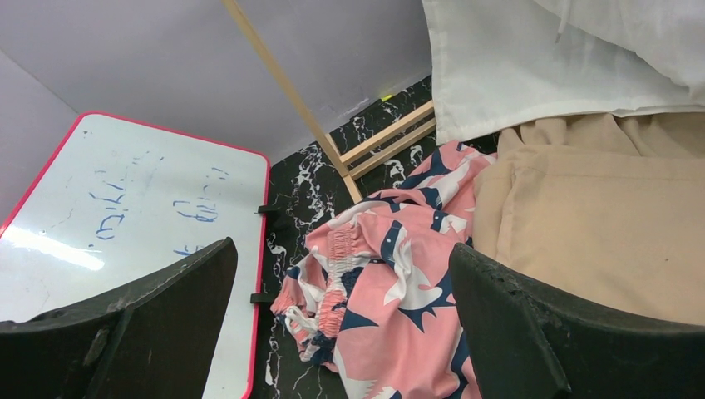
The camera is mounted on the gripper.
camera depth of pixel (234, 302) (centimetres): 45.7
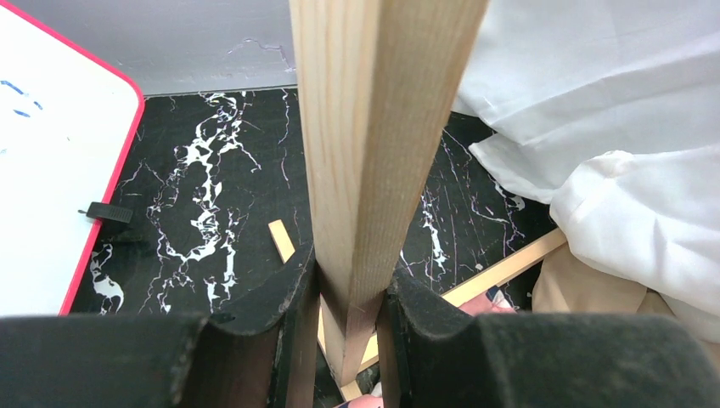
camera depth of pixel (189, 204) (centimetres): 35.4
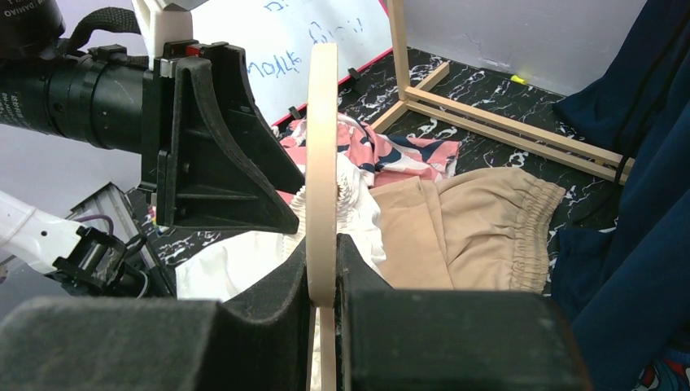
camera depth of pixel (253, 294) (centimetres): 8.1
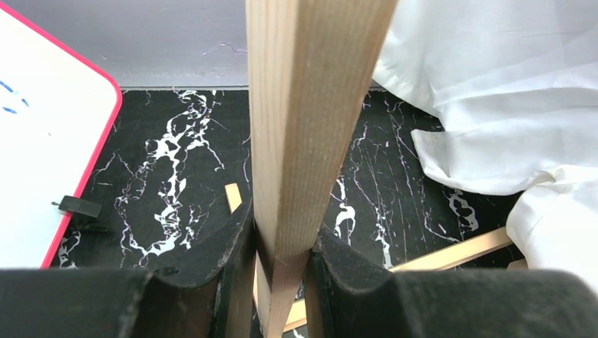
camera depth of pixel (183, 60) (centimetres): 41.5
